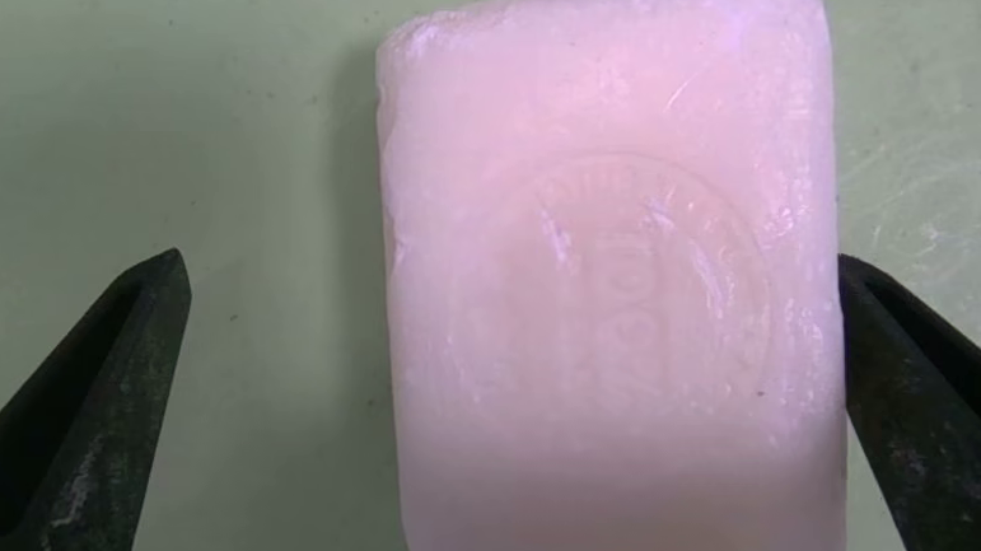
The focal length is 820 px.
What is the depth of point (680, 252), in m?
0.10
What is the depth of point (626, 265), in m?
0.10
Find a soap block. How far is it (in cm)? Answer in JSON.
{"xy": [606, 143], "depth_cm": 10.2}
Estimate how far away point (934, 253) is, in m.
0.12
